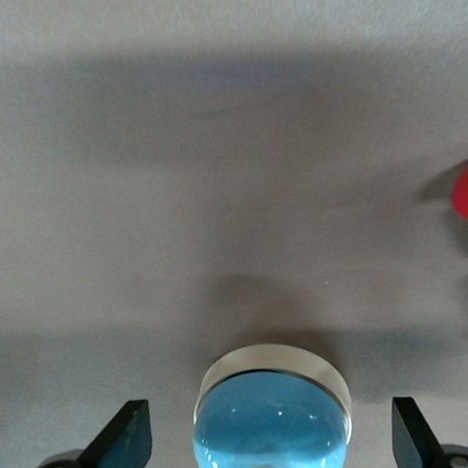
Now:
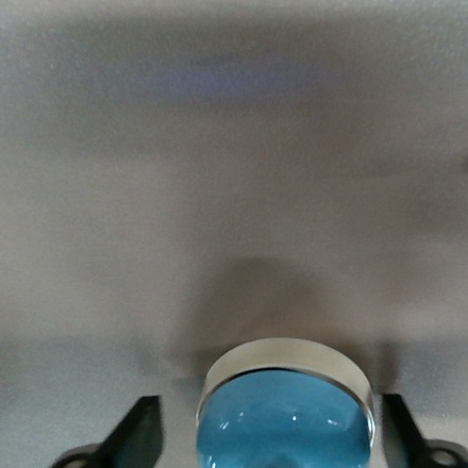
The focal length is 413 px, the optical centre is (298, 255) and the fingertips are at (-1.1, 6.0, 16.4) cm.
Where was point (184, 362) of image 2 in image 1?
[183, 365]
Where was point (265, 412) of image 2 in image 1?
[254, 408]
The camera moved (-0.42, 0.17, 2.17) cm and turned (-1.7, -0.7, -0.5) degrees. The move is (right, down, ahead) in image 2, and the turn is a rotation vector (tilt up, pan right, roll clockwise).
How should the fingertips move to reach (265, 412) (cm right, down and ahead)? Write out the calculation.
Same point in image 1: (254, 408)
Lens distortion: small
With the camera's turn undone = (254, 408) rotated by (1.7, 0.7, 0.5) degrees = (258, 394)
Disparity in y = 394 − 412 = -18 px
Pixels from centre = 394 − 255 = 139 px
Depth = (focal length × move down − pixels from centre × move ahead) ÷ disparity = (413 × 0.17 − 139 × 2.17) ÷ (-18) = (70.21 − 301.63) ÷ (-18) = -231.42 ÷ (-18) = 12.9 cm
Right of the camera = (x − centre x) × depth ÷ focal length = (265 − 298) × 12.9 ÷ 413 = -1.0 cm
Down from the camera = (y − centre y) × depth ÷ focal length = (412 − 255) × 12.9 ÷ 413 = 4.9 cm
Offset = (right, down, depth) − fingertips = (-1.0, 4.9, 12.9) − (-1.1, 6.0, 16.4) = (0.1, -1.1, -3.5) cm
If I closed now, would that point be between the fingertips? maybe
